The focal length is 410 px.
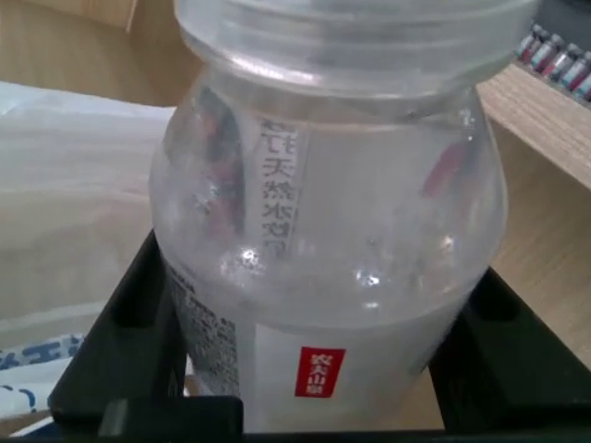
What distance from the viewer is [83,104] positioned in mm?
244

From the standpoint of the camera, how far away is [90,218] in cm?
33.2

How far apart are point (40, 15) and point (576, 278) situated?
31.41 inches

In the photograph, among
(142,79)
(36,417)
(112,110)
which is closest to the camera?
(36,417)

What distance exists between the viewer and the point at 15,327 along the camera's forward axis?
256mm

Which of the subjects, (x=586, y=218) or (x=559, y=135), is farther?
(x=586, y=218)

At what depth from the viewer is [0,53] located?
49.5 cm

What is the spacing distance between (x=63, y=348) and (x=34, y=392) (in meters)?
0.077

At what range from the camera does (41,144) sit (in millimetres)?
249

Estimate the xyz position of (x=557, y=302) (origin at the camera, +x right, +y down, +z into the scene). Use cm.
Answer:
(21.0, 6.5, 34.8)

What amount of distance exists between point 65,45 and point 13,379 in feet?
1.901

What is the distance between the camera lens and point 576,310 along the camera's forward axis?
0.340 metres

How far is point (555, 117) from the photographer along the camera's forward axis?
0.697ft

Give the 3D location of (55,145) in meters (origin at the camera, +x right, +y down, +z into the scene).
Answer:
(-0.158, -0.050, 0.257)

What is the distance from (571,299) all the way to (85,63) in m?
0.659

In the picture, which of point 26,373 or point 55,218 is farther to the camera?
point 55,218

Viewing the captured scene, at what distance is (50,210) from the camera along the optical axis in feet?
1.018

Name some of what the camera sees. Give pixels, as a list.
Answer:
- clear plastic bottle (329, 248)
